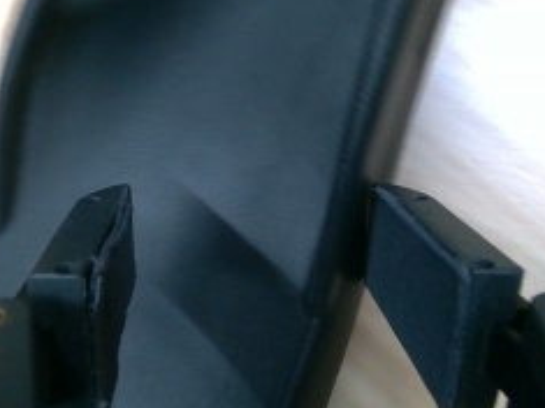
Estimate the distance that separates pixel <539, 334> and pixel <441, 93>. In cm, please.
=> Roughly 8.3 centimeters in a straight line.
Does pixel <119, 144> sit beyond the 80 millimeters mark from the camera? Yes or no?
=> yes
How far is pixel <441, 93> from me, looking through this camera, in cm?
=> 13.7 centimeters from the camera.
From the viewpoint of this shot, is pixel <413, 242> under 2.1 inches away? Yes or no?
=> no
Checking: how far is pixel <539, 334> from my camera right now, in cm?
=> Close to 6.8 centimeters.
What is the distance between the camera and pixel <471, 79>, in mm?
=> 137 millimeters.
